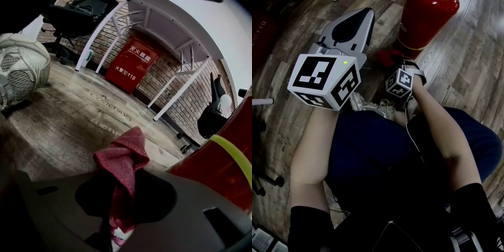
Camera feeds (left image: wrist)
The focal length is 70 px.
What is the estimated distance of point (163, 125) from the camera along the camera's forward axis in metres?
0.667

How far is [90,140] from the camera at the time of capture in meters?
0.137

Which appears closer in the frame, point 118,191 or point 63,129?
point 118,191

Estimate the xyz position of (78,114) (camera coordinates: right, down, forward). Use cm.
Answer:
(-11.7, -2.7, 16.3)

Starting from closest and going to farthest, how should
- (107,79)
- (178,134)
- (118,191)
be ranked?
(118,191)
(107,79)
(178,134)

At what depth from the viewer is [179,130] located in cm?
110.5

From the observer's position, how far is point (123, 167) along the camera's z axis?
83mm

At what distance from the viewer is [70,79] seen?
10.80 inches

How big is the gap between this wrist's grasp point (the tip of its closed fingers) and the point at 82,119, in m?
0.135

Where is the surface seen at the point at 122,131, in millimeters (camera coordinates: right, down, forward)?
(-11, 16, 223)

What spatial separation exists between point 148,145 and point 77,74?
1.894 ft

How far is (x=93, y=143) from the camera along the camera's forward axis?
136 mm

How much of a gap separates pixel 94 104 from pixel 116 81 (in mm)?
587

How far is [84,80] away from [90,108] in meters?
0.273

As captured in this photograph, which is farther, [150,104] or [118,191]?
[150,104]

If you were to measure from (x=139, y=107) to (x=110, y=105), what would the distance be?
1.084 feet

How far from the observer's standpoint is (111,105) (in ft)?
1.032

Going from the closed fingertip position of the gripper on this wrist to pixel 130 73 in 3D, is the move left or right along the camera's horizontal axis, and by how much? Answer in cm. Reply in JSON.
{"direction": "right", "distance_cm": 4.2}

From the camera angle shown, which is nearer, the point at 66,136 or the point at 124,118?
the point at 66,136

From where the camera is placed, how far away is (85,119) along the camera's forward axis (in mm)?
168

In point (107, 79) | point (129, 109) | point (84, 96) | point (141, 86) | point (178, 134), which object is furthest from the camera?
point (141, 86)

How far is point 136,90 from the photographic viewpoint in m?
0.883

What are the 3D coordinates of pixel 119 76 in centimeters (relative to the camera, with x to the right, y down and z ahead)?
(-6.8, -49.0, 66.2)

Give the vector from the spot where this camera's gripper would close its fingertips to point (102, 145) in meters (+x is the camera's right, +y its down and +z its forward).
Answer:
(-0.045, -0.017, 0.040)

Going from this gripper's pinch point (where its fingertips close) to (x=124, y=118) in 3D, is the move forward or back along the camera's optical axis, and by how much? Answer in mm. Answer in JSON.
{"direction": "forward", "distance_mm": 185}

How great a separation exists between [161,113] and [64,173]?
620mm

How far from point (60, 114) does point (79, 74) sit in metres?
0.464
